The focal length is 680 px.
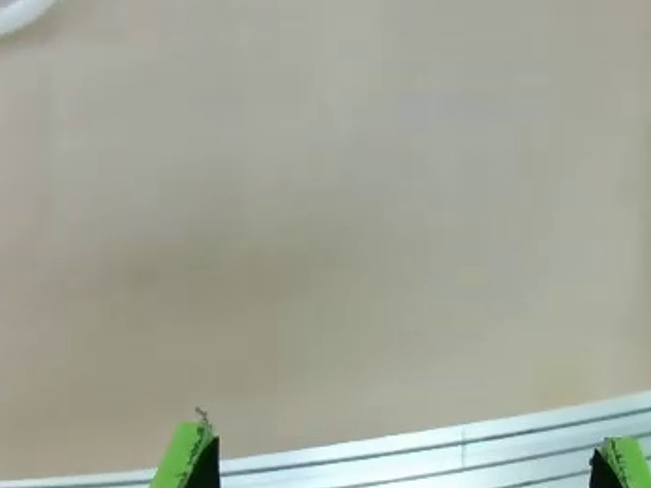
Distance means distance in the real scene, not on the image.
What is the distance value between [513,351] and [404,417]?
0.08 meters

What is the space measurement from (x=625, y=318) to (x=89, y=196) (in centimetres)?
35.6

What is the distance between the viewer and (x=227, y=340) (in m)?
0.40

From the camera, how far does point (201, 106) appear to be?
1.212 feet

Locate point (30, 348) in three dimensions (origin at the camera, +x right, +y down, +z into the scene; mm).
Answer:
(-180, 61, 386)

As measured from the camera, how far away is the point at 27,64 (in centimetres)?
35.0

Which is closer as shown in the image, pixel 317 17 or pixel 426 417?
pixel 317 17

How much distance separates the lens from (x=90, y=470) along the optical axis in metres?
0.41

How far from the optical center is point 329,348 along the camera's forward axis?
0.41 m

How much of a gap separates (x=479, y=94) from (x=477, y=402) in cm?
19.9

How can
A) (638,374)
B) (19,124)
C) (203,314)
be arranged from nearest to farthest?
(19,124), (203,314), (638,374)

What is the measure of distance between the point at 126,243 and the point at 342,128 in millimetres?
139

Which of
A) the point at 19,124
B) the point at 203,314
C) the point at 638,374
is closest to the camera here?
the point at 19,124

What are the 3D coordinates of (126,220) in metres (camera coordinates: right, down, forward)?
(-0.114, -0.014, 0.378)

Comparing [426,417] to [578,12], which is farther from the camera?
[426,417]

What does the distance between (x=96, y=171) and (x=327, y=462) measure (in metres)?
0.35

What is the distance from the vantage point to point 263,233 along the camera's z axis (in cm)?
39.0

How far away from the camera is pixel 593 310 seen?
0.43 metres

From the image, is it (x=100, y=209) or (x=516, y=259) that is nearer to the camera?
(x=100, y=209)

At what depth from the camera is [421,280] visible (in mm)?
410

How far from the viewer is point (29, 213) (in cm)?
36.9

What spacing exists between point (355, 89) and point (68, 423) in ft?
0.88

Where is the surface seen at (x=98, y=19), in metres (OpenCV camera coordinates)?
(-0.126, -0.125, 0.350)
